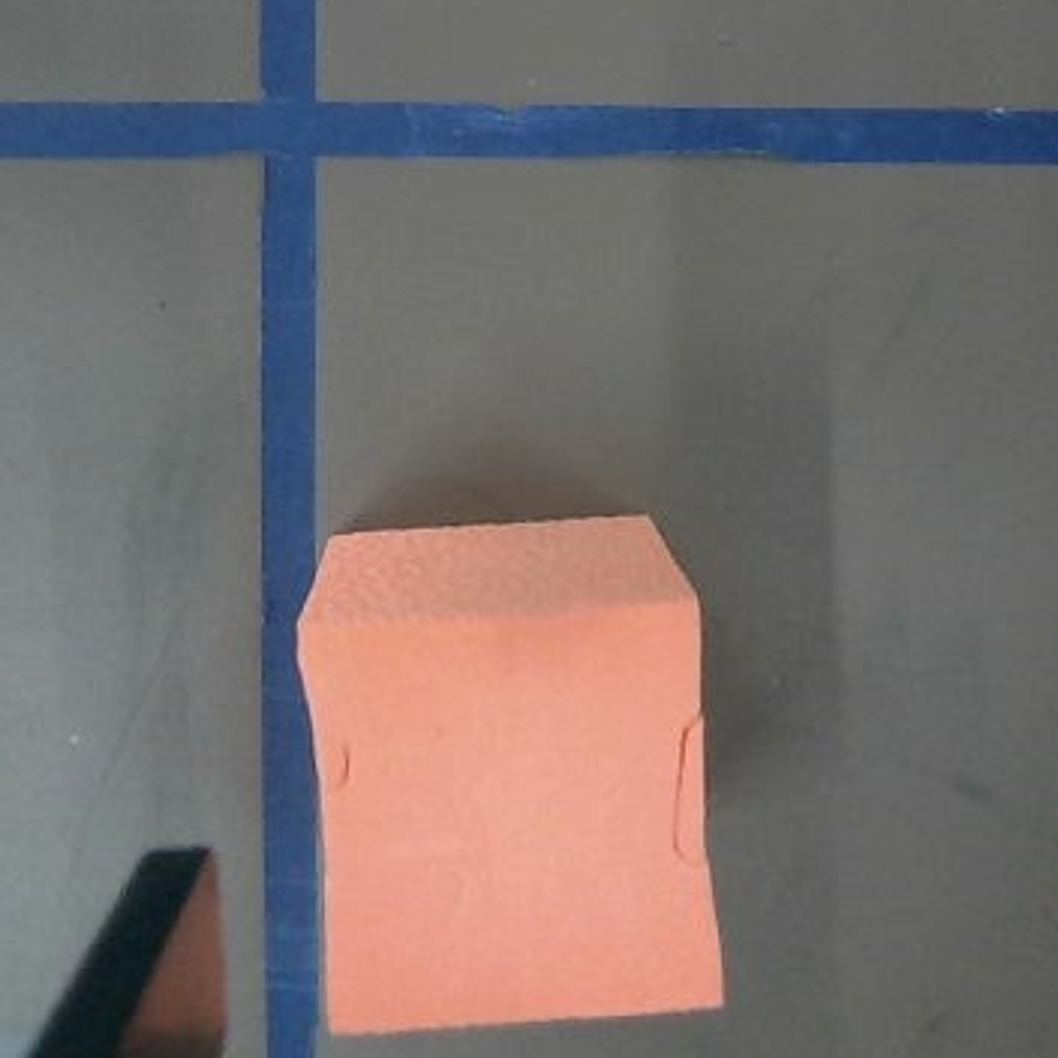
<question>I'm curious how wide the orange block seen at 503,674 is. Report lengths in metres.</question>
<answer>0.055</answer>
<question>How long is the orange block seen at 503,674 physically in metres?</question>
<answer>0.080</answer>
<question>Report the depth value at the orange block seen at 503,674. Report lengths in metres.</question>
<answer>0.203</answer>
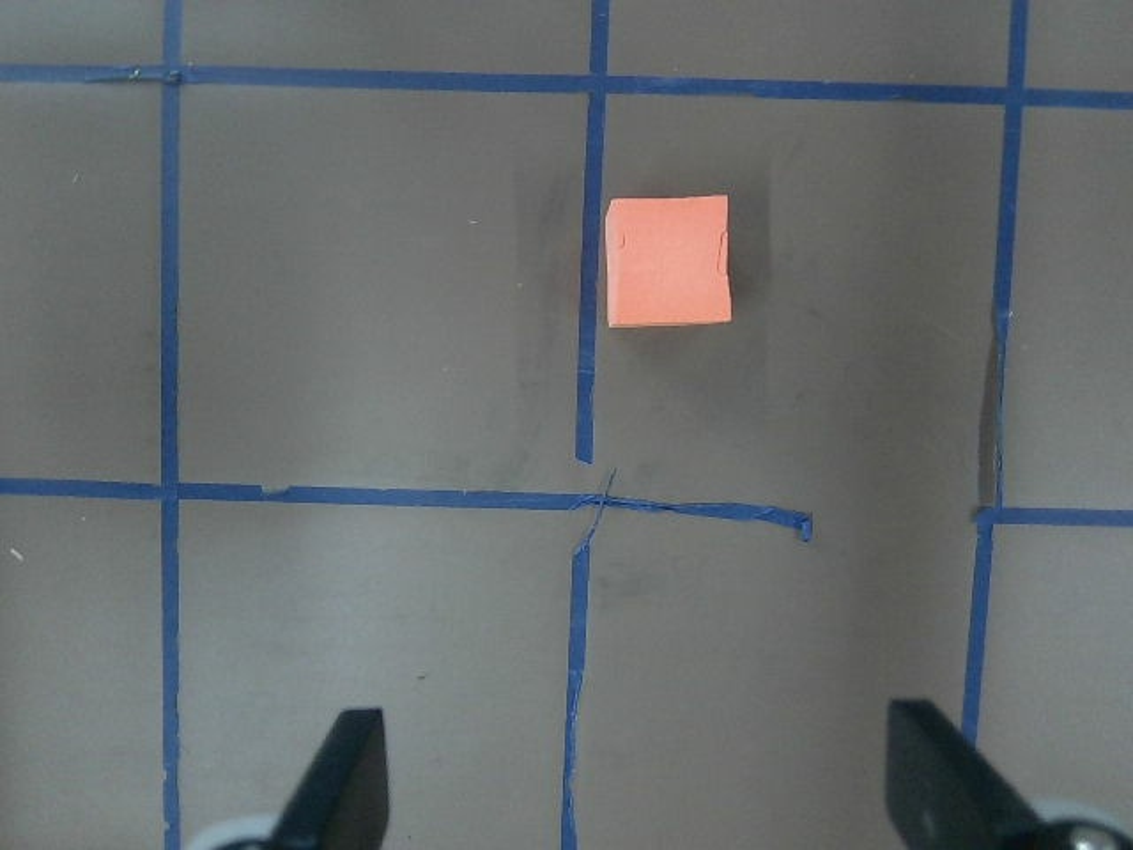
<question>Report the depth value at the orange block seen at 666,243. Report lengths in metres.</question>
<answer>0.413</answer>
